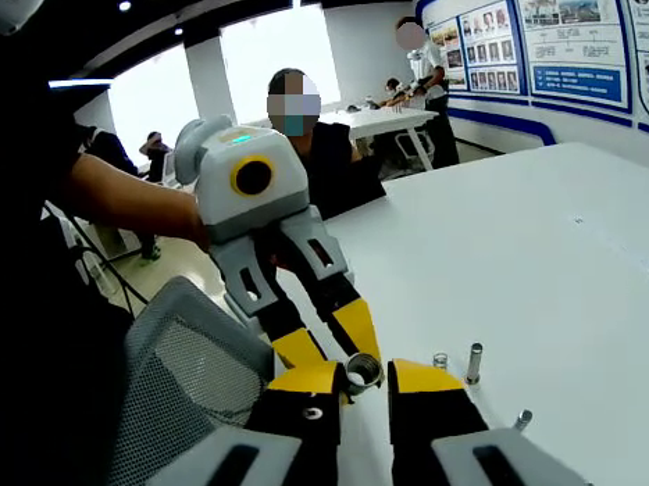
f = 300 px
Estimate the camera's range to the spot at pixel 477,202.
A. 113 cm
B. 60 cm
B. 60 cm

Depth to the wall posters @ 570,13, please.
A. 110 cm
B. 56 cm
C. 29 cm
A. 110 cm

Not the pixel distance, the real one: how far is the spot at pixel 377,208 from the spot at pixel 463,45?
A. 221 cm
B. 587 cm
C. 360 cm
C. 360 cm

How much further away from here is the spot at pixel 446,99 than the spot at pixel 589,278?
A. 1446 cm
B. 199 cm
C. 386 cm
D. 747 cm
B. 199 cm

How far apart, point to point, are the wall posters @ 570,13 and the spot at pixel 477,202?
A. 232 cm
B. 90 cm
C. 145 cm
A. 232 cm

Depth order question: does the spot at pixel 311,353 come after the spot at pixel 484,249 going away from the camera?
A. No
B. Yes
A. No

